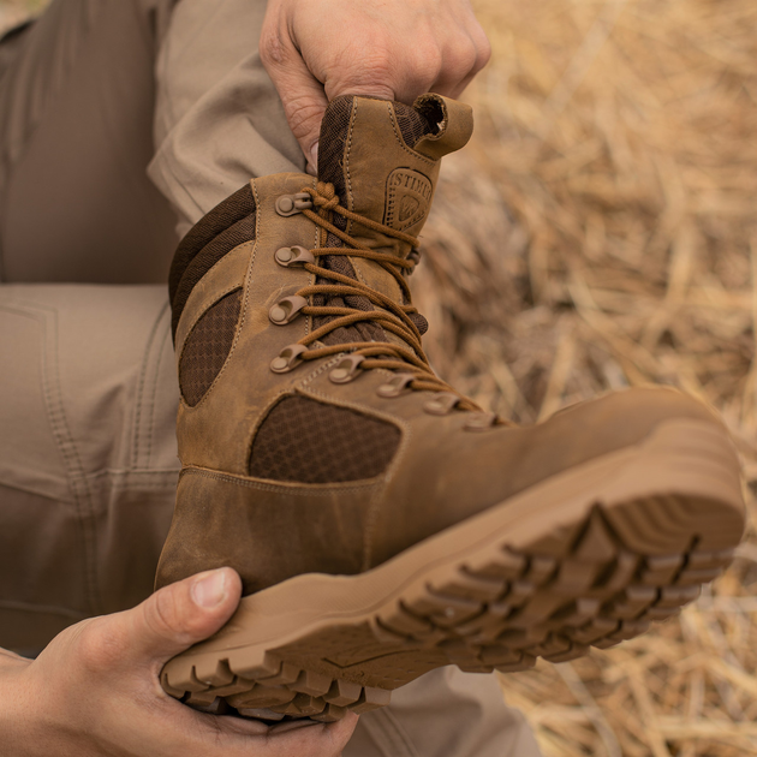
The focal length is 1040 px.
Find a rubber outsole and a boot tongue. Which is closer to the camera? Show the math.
Rubber outsole: pixel (488, 589), depth: about 41.5 cm
Boot tongue: pixel (383, 184), depth: about 54.6 cm
Depths: 41.5 < 54.6
Closer: rubber outsole
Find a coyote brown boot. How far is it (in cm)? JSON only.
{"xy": [401, 456], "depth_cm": 46.2}
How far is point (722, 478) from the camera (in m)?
0.40
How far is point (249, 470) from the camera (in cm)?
50.1
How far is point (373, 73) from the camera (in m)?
0.56
